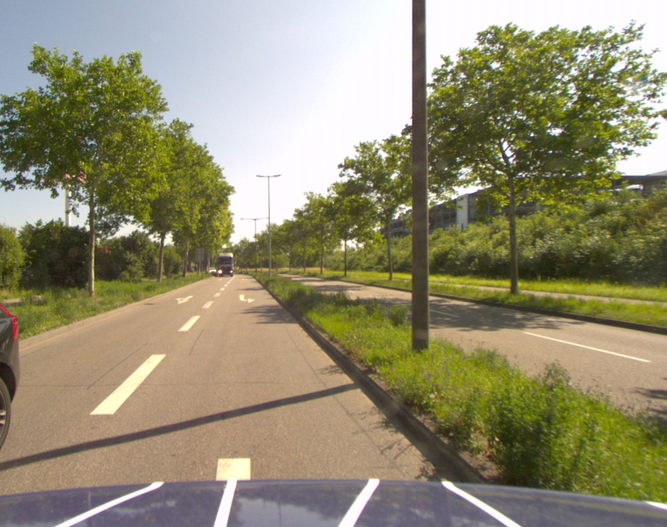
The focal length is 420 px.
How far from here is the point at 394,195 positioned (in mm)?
37927

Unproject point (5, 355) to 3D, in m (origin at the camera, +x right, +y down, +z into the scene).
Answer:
(-2.97, 0.84, 3.21)

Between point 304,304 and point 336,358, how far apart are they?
611 centimetres

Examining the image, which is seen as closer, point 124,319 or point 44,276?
point 124,319

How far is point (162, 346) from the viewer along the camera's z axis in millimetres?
8316

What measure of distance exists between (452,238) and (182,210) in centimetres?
4375

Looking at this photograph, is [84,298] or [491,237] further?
[491,237]

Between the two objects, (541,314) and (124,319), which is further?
(541,314)

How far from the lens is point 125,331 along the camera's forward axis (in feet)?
34.4

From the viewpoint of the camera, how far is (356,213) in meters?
34.7

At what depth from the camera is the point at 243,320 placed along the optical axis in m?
12.7

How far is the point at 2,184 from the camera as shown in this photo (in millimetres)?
13442

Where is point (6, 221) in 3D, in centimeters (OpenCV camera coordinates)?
(-1735, -232, 1892)

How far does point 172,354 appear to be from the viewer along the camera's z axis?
763 centimetres

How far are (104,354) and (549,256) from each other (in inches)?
1295

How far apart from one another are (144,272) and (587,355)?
5038 centimetres

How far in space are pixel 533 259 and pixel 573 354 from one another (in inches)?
1134

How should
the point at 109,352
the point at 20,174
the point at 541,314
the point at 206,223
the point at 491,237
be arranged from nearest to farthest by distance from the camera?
the point at 109,352 → the point at 20,174 → the point at 541,314 → the point at 206,223 → the point at 491,237

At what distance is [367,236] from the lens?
48.9 m

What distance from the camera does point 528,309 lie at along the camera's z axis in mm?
16260

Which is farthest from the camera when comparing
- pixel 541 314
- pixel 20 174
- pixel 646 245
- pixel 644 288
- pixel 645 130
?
pixel 646 245

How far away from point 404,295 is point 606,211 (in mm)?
23669

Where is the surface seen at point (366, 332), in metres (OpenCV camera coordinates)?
(0.53, 1.38, 8.79)
